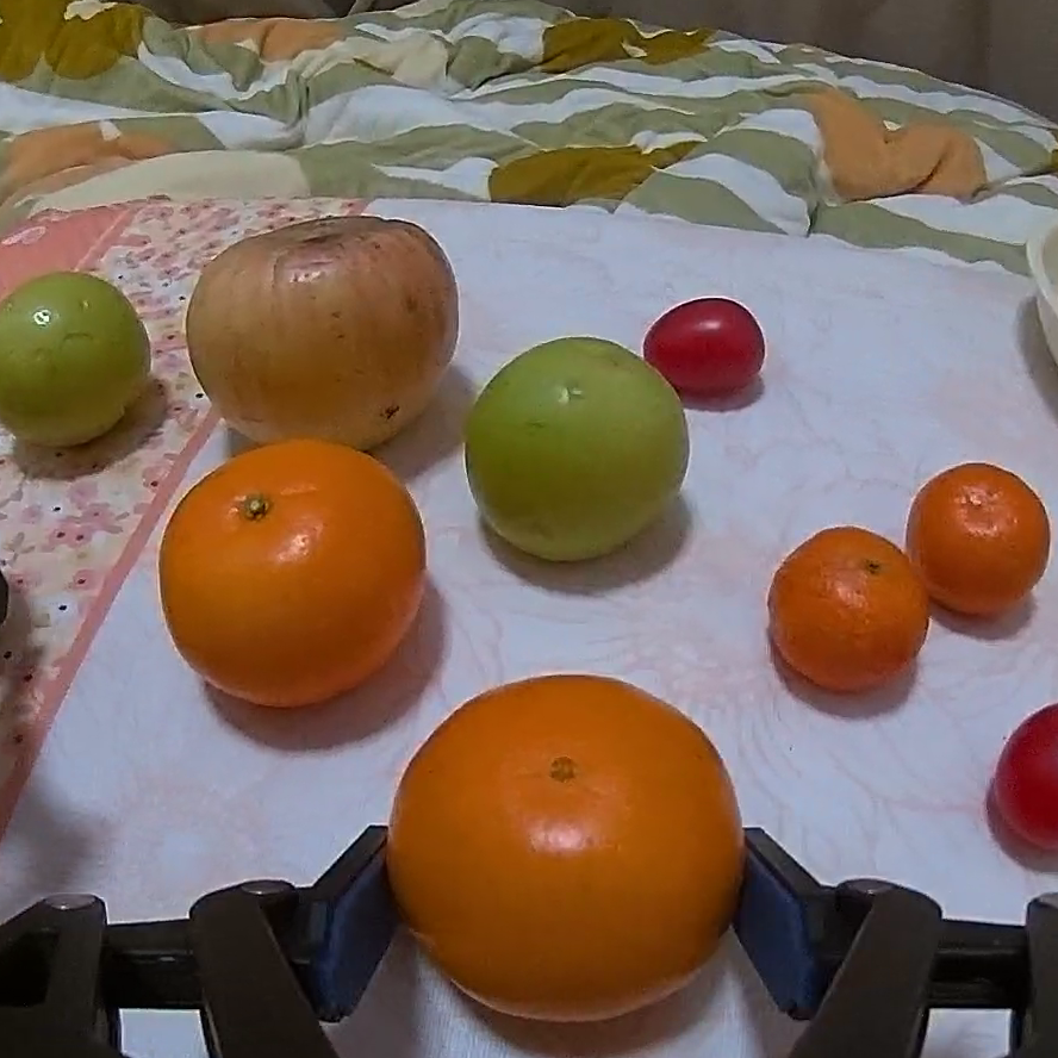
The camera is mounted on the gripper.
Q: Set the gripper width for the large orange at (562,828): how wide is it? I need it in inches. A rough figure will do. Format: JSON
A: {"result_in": 2}
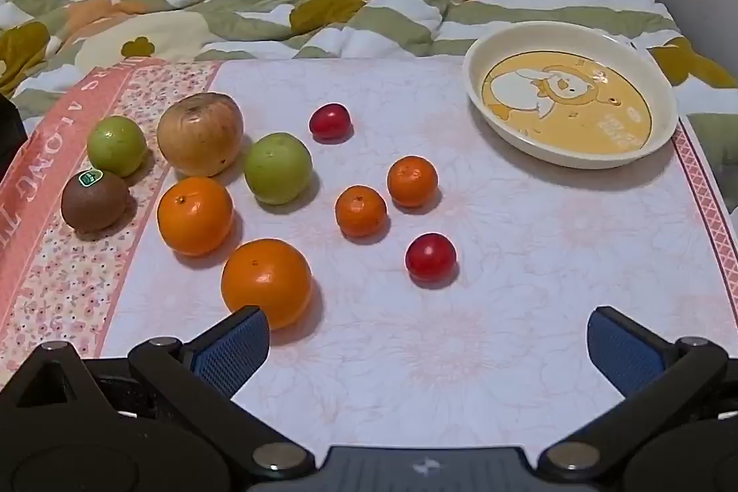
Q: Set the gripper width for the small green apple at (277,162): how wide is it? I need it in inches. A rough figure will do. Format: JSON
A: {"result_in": 2}
